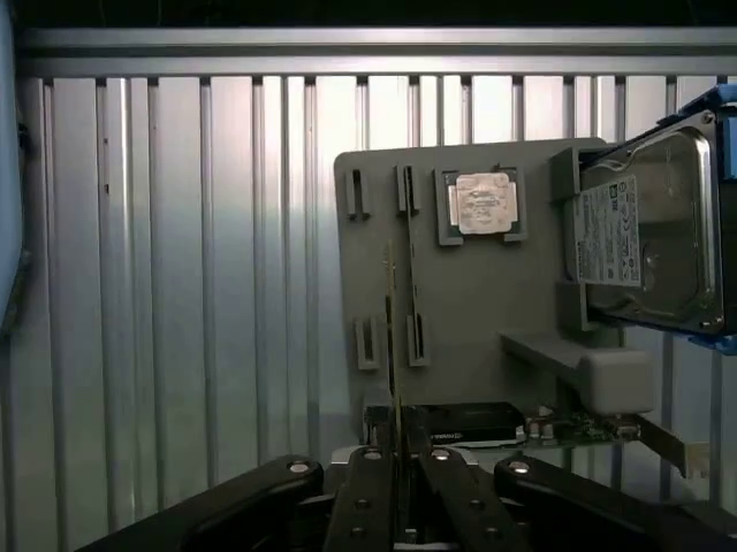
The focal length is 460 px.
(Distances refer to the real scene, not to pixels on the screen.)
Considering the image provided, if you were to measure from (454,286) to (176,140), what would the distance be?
238 mm

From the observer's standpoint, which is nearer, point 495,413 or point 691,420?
point 495,413

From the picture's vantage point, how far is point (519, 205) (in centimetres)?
33.0

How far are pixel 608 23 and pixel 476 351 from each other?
10.94 inches

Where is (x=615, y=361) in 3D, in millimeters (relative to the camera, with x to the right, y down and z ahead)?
(114, 37, 207)

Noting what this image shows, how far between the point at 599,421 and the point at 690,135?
17.9 centimetres

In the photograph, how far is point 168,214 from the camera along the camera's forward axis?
0.344m

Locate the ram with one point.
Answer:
[399, 380]

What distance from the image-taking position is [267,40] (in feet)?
1.121

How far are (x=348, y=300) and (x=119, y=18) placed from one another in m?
0.284

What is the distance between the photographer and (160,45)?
34.2 cm

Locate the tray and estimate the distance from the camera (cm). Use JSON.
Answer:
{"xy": [472, 311], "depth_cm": 34.2}

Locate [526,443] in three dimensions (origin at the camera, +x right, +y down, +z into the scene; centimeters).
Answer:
(9.7, 9.8, 27.3)

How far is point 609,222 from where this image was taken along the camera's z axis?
0.273 meters

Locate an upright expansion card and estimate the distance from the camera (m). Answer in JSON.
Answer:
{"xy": [576, 428], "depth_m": 0.279}

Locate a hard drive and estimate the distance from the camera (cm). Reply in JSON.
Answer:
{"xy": [650, 231], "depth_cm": 23.5}

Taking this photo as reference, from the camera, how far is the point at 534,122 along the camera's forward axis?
346 millimetres

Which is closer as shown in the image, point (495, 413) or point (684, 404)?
point (495, 413)

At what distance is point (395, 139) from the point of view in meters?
0.345

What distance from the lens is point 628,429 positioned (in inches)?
10.59

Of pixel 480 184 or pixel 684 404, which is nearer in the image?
pixel 480 184

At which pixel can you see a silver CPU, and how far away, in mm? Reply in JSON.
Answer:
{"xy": [477, 205], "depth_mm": 328}
